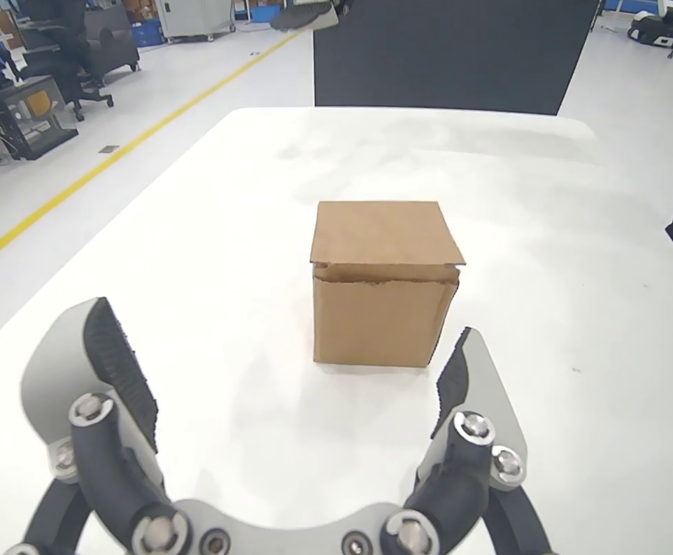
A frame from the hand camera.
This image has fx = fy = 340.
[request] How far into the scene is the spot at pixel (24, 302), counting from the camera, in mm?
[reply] It's roughly 1128 mm from the lens.
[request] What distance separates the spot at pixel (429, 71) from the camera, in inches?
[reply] Its depth is about 41.8 in.
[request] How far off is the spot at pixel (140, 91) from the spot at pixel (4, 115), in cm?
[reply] It comes to 151.3 cm.
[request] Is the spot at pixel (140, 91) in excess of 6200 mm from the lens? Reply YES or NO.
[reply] NO
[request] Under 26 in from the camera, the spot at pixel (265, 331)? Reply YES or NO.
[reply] YES
